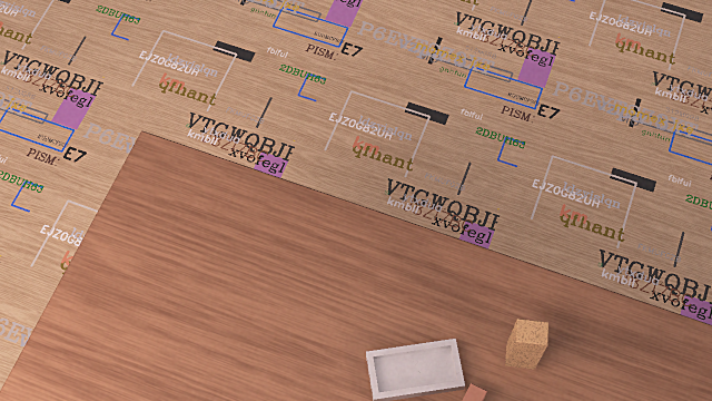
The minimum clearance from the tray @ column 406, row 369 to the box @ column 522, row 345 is 4.6 centimeters.
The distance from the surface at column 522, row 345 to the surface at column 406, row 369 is 12.5 centimeters.
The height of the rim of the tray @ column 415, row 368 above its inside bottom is 0.8 centimeters.
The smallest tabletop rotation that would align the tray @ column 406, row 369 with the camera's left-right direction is 9 deg.
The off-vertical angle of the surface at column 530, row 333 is 90 deg.
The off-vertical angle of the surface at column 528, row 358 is 0 deg.
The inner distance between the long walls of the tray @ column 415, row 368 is 3.7 centimeters.
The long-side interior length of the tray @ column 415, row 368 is 7.9 centimeters.
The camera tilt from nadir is 26 deg.
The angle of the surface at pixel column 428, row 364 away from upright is 90 deg.
